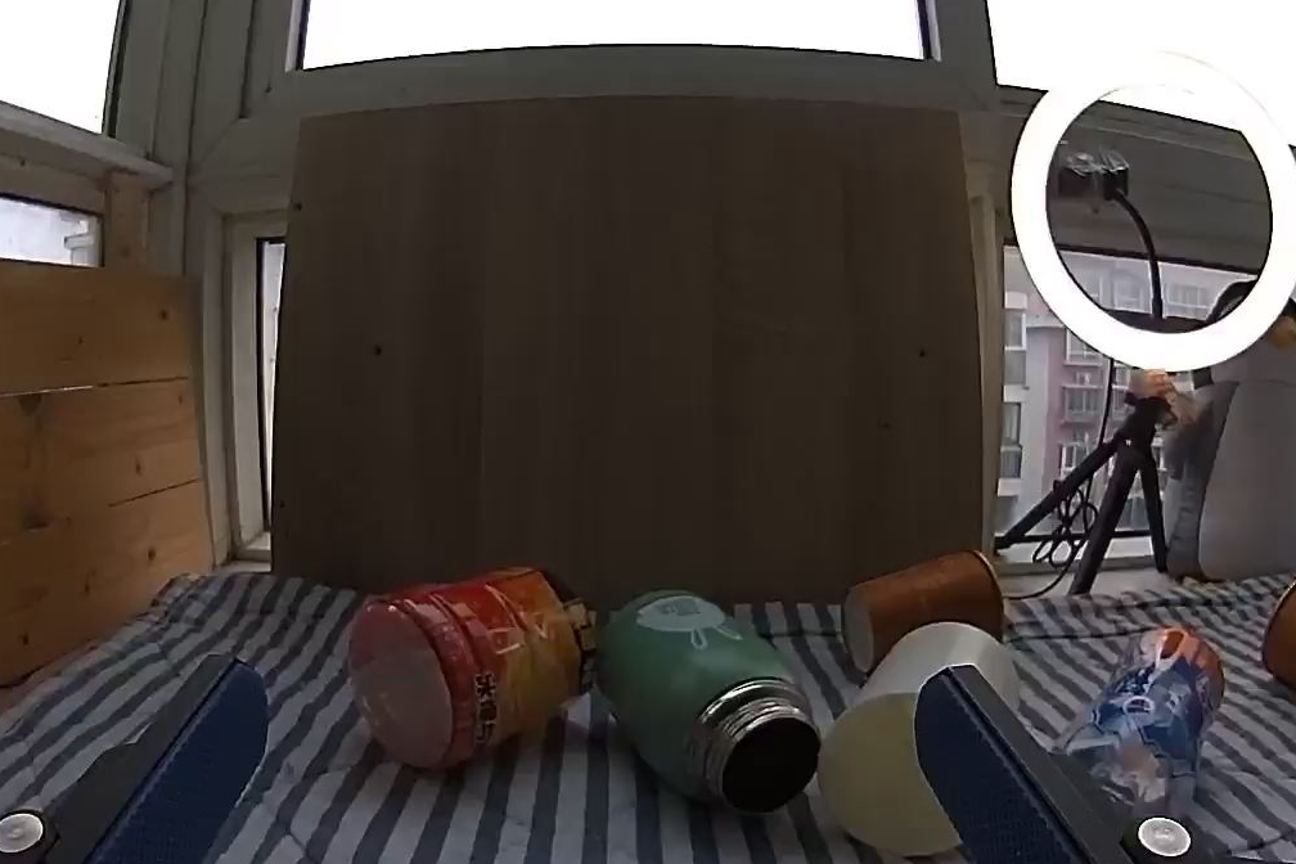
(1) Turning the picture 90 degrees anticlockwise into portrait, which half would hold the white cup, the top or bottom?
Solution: top
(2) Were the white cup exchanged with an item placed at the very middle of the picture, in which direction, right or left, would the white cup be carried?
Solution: left
